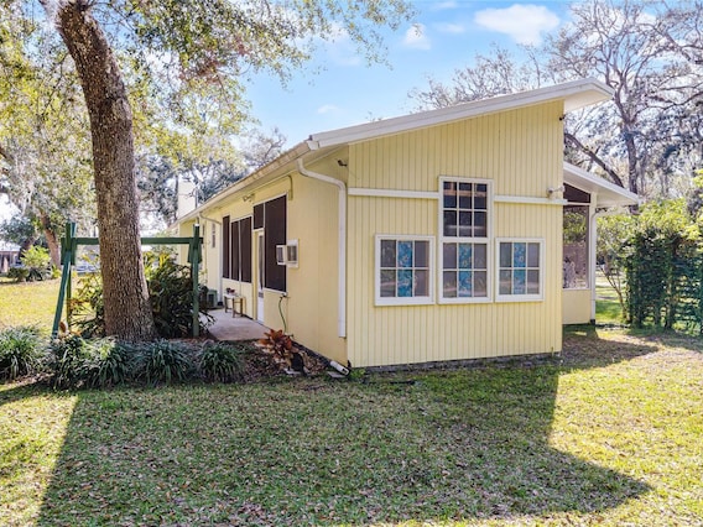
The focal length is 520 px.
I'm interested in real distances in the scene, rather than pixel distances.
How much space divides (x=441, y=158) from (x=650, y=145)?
518 inches

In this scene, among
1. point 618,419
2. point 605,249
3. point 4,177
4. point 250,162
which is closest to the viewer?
point 618,419

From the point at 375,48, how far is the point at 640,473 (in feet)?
22.8

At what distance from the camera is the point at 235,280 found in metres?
12.1

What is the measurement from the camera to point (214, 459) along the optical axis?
3.74 metres

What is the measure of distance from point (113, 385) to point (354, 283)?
287 cm

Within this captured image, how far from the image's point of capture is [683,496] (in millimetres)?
3231

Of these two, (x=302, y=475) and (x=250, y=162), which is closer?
(x=302, y=475)

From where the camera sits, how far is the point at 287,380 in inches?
243

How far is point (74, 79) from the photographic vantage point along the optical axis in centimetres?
889

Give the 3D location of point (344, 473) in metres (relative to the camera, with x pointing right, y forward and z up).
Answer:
(-0.04, 3.55, -1.44)

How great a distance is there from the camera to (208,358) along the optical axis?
610cm

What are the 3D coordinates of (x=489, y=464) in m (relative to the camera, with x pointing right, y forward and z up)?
(1.00, 3.72, -1.46)

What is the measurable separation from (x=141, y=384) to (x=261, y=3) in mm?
5792

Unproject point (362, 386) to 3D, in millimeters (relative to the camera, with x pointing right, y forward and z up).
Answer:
(122, 5811, -1383)

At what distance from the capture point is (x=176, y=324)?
8.48 meters

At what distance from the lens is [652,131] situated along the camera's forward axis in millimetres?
16189

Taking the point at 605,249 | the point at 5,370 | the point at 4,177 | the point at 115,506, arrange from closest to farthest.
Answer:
the point at 115,506 → the point at 5,370 → the point at 605,249 → the point at 4,177

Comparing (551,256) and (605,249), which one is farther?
(605,249)

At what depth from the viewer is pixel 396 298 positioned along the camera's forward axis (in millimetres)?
6396

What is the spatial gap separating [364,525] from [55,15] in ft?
21.7

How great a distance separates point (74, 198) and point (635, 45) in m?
19.4

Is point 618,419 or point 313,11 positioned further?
point 313,11
